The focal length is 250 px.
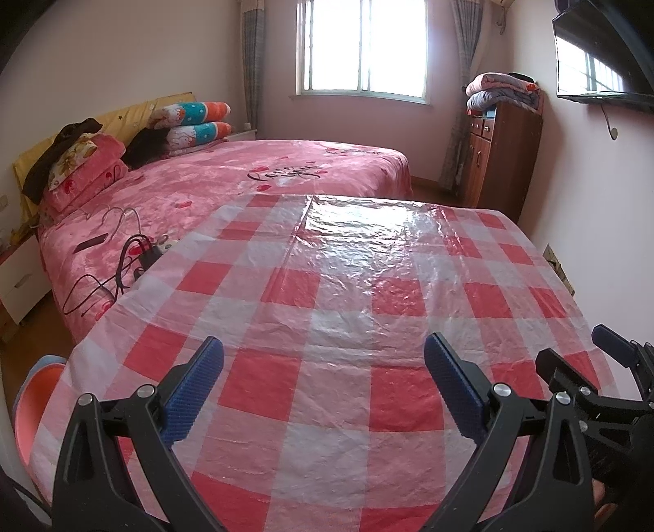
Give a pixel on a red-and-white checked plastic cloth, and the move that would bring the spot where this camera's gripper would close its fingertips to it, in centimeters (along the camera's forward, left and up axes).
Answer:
(348,287), offset (13.3, -2.6, 1.4)

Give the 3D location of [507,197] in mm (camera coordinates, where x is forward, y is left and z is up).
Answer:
(1148, -1092, 417)

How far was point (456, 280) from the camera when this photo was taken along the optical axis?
0.886 feet

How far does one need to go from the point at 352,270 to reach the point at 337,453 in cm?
19.7

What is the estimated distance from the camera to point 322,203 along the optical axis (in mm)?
442

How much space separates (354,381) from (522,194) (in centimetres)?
156.6

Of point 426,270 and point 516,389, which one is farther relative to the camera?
point 426,270

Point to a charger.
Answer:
(152, 258)

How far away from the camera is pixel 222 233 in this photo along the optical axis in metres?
0.356

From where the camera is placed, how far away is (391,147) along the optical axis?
7.438ft

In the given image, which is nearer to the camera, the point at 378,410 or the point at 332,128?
the point at 378,410

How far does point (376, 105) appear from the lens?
209.1cm

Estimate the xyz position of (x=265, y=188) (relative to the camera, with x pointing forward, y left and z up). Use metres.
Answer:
(0.770, 0.186, 0.257)

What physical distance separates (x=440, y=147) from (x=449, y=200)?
1.845 ft

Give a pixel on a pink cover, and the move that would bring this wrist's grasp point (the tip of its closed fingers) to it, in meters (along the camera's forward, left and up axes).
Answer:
(245, 184), offset (0.688, 0.272, 0.325)

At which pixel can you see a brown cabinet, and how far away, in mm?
(503, 156), 1036 mm

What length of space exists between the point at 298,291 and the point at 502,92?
1.525 metres

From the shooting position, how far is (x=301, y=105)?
7.724 ft

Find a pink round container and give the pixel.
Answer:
[33, 393]

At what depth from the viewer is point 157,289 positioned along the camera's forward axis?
24.6cm

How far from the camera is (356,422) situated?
0.149m
